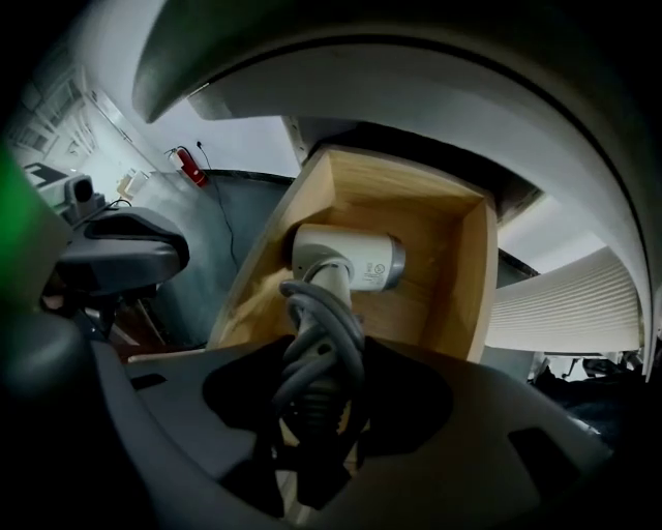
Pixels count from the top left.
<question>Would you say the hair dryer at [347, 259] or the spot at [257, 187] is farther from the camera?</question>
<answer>The spot at [257, 187]</answer>
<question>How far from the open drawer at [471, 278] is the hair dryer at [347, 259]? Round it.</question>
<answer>0.13 metres</answer>
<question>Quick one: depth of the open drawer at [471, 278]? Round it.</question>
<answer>0.13 metres</answer>
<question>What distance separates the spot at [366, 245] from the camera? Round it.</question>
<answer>0.15 metres</answer>
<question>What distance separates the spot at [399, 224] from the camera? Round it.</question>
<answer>0.23 metres</answer>
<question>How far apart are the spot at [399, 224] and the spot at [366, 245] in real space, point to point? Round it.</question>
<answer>0.12 metres</answer>
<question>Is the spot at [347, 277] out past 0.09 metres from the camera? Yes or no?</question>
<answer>Yes</answer>
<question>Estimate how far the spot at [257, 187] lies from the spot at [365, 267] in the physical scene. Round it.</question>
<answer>1.30 metres</answer>
